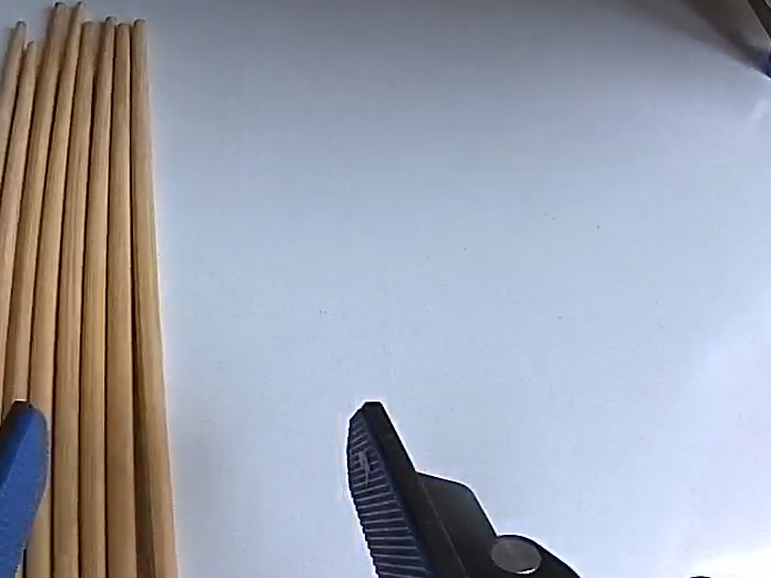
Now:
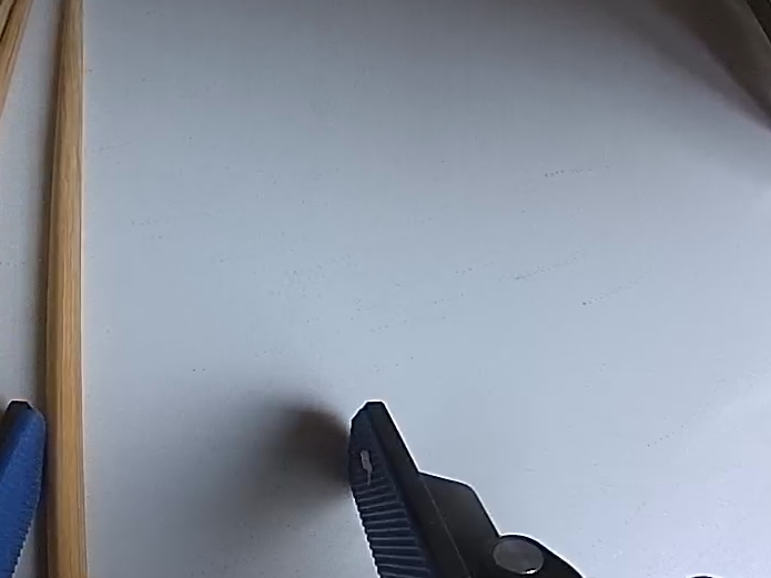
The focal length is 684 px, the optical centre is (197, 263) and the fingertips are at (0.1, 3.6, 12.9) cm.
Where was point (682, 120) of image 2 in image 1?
[662, 69]
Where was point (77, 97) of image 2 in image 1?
[146, 133]
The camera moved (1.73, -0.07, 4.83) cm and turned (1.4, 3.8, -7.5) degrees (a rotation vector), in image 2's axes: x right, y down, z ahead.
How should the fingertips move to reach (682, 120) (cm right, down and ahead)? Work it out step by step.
In image 1: (662, 69)
Lens distortion: too large to triangulate
Depth by eye ≈ 17.1 cm
Right of the camera ≈ 15.2 cm
Down from the camera ≈ -4.5 cm
Offset = (right, down, depth) - fingertips = (15.2, -4.5, 17.1) - (0.1, 3.6, 12.9) = (15.1, -8.1, 4.2) cm
Would the fingertips close on that exact spot? no
